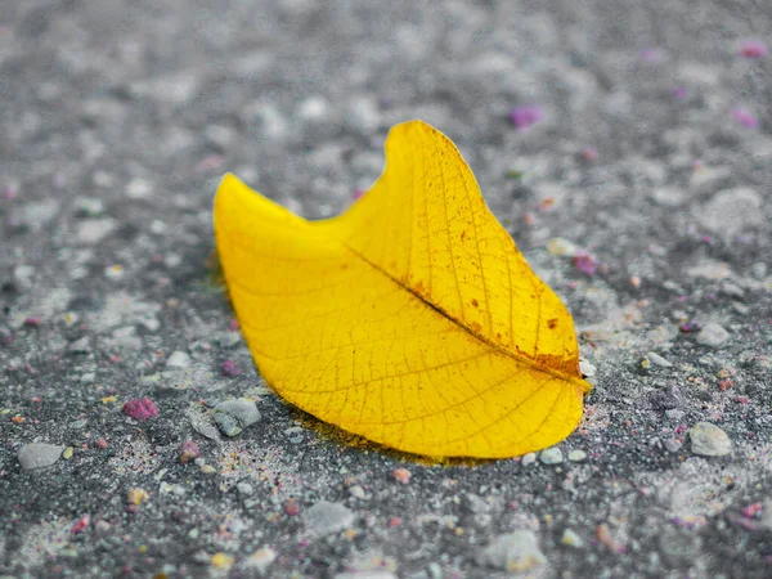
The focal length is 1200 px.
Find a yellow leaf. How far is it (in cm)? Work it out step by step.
Pixel: (403, 312)
Opposite edges: (215, 201), (580, 414)
Apparent size = √((580 − 215)² + (414 − 201)²) = 423 px
True size ≈ 6.3 cm
Depth = focal length × true size ÷ apparent size = 1200 × 6.3 ÷ 423 = 17.9 cm
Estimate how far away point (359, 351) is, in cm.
18.3
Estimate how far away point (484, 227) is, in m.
0.178
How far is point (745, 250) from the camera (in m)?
0.225
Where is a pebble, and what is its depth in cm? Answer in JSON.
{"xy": [514, 552], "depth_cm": 16.4}
